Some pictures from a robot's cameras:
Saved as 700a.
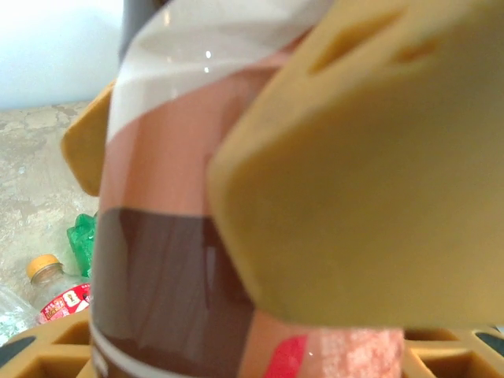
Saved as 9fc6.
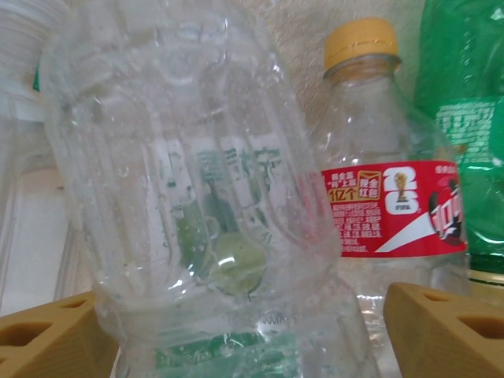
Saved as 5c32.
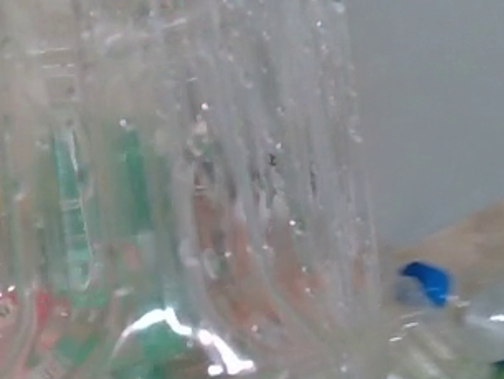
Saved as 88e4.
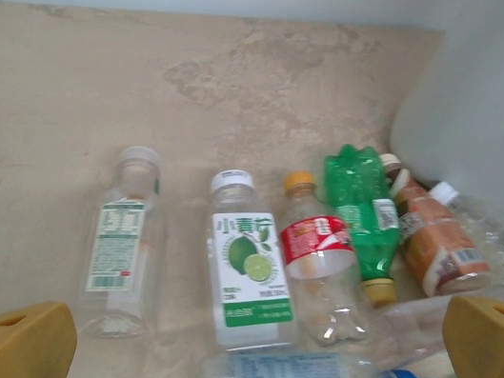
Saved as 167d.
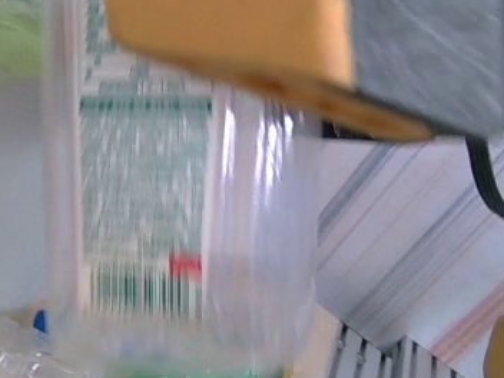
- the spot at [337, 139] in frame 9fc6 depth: 114 millimeters
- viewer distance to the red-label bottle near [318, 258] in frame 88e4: 297 millimeters
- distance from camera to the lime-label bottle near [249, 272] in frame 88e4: 291 millimeters
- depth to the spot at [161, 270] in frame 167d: 106 millimeters
